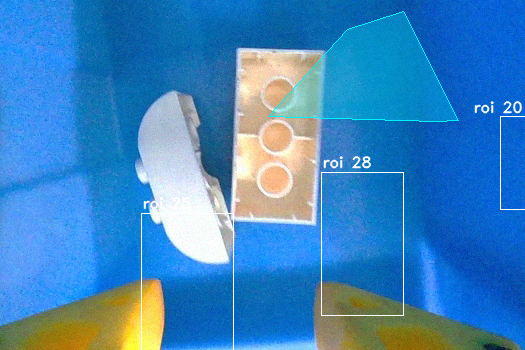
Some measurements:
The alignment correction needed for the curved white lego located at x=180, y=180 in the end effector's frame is 20 mm left and 3 mm up.
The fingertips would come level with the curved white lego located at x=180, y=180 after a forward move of 52 mm.
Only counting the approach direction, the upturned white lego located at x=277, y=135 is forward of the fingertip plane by 65 mm.
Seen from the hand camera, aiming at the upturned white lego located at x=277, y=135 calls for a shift up.
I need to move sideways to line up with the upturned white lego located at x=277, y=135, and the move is 14 mm right.
